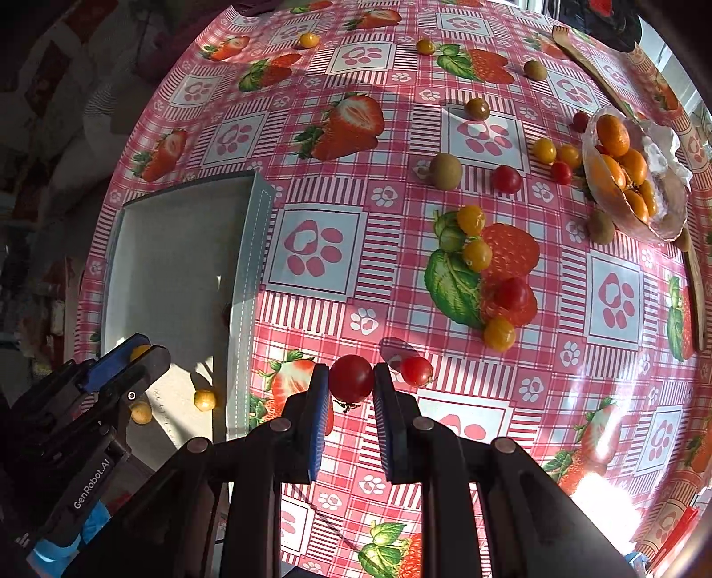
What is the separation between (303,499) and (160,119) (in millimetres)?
497

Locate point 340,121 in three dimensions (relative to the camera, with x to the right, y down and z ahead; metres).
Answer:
(-0.008, -0.167, 0.212)

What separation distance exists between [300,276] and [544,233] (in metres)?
0.19

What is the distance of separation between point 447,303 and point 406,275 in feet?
0.11

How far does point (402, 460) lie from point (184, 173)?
13.78 inches

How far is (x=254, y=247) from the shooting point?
19.6 cm

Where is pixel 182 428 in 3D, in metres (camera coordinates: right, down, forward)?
(-0.166, 0.126, 0.217)

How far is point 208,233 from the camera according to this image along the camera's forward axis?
229 millimetres

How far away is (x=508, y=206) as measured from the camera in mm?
173

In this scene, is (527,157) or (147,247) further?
(147,247)

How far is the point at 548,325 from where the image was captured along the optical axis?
0.516ft

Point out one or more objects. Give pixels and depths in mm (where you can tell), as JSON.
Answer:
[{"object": "red cherry tomato", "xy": [350, 377], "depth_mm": 114}, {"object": "wooden utensil", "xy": [589, 70]}, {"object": "tray", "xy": [249, 249], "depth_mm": 190}]

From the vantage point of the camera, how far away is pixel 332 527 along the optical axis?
178 mm

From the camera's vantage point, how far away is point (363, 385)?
0.11 metres

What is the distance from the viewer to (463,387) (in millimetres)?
169

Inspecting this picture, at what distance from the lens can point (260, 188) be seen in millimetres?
192

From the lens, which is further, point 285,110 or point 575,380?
point 285,110

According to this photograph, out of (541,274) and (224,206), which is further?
(224,206)
